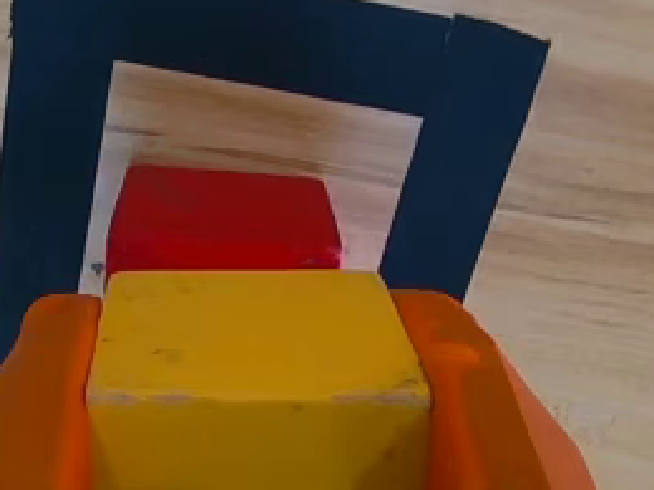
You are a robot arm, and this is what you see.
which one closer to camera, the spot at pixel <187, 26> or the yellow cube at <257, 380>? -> The yellow cube at <257, 380>.
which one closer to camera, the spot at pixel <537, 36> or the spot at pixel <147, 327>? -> The spot at pixel <147, 327>.
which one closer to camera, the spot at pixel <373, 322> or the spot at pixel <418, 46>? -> The spot at pixel <373, 322>.
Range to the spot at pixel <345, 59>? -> 7.7 inches.
